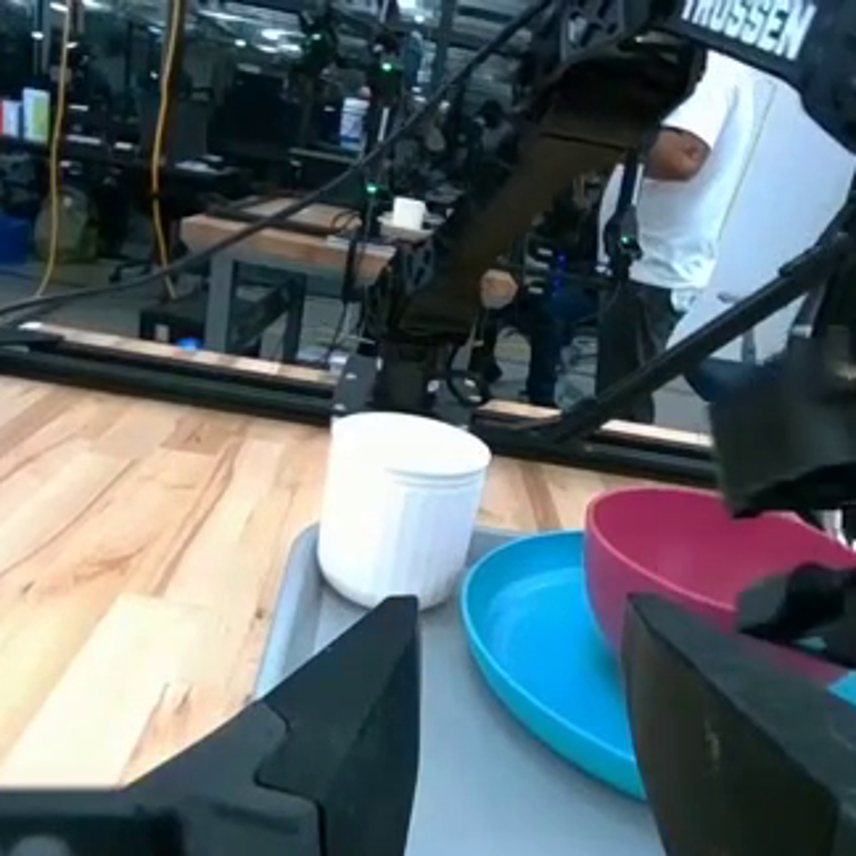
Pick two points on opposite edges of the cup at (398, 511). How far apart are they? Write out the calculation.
True span ≈ 8.3 cm
Edges: (320, 501), (474, 522)
Span in the image = √((474 − 320)² + (522 − 501)²) = 155 px
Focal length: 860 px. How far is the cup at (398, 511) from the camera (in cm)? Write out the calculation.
Distance from the camera = focal length × true span ÷ span in the image = 860 × 8.3 ÷ 155 = 46.1 cm
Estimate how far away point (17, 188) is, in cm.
390.7
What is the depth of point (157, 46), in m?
3.634
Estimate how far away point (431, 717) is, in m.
0.385
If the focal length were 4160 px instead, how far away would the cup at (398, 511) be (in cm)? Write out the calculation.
Distance from the camera = focal length × true span ÷ span in the image = 4160 × 8.3 ÷ 155 = 222.8 cm
